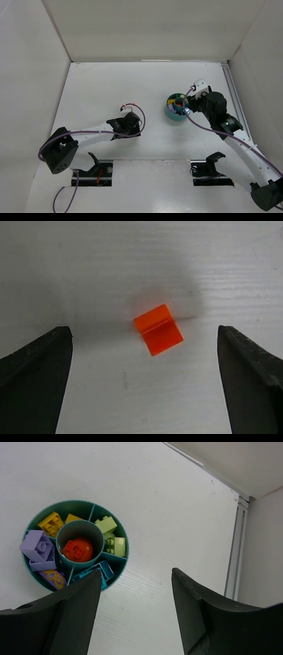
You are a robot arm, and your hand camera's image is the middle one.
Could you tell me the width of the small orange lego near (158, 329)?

about 1.7 cm

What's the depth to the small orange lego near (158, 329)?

about 15.6 cm

